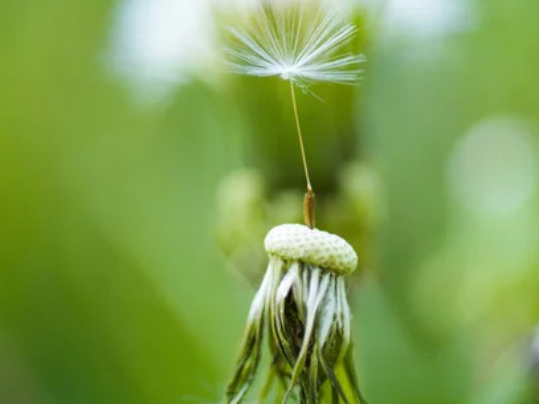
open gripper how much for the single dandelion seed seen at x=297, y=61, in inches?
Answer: approx. 0.4 in
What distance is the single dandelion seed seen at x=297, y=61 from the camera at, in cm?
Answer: approx. 11.0 cm
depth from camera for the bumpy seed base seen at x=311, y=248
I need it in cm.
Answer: approx. 9.9 cm
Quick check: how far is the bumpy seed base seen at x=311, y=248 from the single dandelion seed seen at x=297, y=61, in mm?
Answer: approx. 18 mm
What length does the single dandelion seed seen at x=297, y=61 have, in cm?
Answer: approx. 1.7 cm
